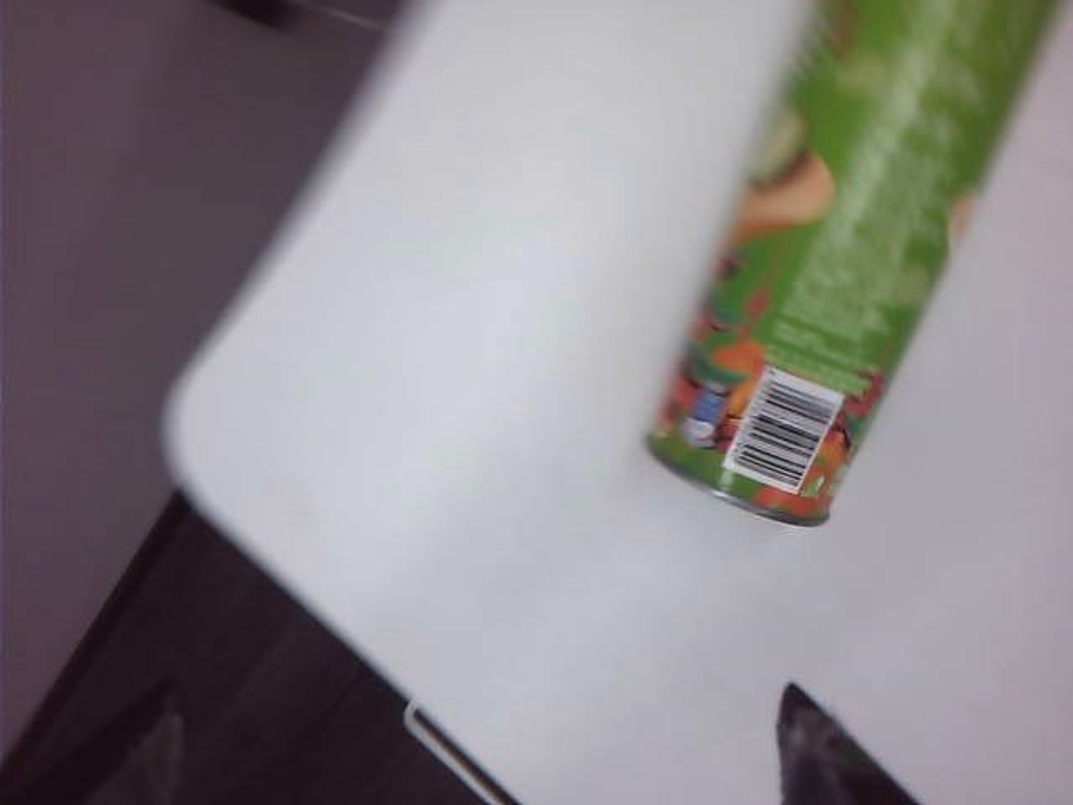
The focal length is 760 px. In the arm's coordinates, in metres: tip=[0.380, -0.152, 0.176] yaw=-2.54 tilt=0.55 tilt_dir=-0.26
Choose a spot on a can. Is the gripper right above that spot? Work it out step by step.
Can: pixel (877, 143)
Going straight down, the gripper lands at: (702, 486)
Gap right in the image ≈ 0.044 m
Gap up in the image ≈ 0.099 m
Image right, in the arm's axes = (cos(yaw), sin(yaw)) = (cos(-2.54), sin(-2.54)) = (-0.824, -0.566)
Image up, in the arm's axes = (-sin(yaw), cos(yaw)) = (0.566, -0.824)
Move = gap right × image right + gap up × image up = 0.044 × (-0.824, -0.566) + 0.099 × (0.566, -0.824) = (0.020, -0.106) m
Goal = tip + move = (0.380, -0.152) + (0.020, -0.106) = (0.400, -0.258) m
Distance to move = √(0.020² + (-0.106)²) = 0.108 m
Lined up (within 0.02 m)? 0.108 ≥ 0.02, so no
